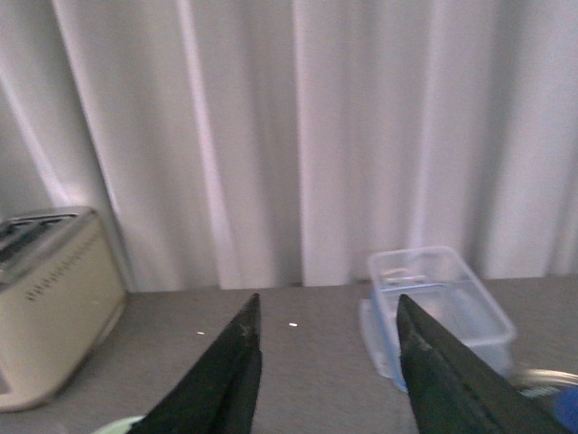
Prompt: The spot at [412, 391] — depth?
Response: 3.4 in

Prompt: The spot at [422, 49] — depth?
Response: 19.0 in

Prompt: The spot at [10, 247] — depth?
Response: 19.8 in

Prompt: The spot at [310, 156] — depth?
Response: 21.4 in

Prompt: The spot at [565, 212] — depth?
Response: 23.0 in

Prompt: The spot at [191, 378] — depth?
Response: 2.7 in

